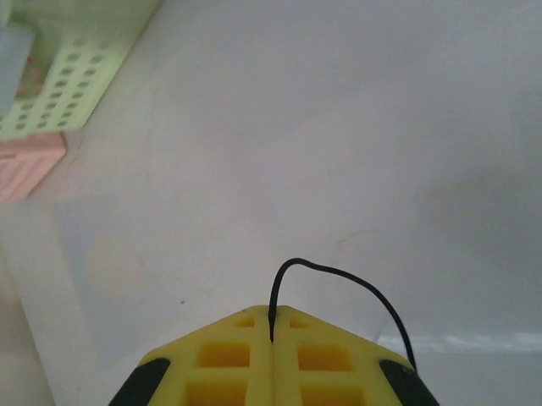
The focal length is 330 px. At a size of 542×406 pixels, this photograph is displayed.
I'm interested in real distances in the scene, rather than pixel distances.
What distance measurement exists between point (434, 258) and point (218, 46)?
0.155 meters

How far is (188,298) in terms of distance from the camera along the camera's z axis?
0.841 ft

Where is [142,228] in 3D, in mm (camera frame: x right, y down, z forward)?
(-106, 22, 279)

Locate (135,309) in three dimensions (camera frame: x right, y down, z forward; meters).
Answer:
(-0.128, 0.102, 0.318)

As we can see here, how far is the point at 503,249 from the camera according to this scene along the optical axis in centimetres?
12.0

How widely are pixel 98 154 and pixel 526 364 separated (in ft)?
1.065

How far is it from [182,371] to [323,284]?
0.123 meters

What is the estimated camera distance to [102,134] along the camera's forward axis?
29.0cm

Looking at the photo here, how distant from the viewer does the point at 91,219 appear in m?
0.340

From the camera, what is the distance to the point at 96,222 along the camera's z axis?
33.3cm

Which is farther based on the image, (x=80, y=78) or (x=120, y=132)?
(x=120, y=132)

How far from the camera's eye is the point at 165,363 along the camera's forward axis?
0.204 feet

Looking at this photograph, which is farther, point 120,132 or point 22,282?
point 22,282

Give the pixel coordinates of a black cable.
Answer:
[340, 272]

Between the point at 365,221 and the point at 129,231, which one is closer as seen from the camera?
the point at 365,221

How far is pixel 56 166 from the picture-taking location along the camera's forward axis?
1.211 feet

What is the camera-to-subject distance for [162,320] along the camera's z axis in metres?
0.290

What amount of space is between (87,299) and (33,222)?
0.540ft
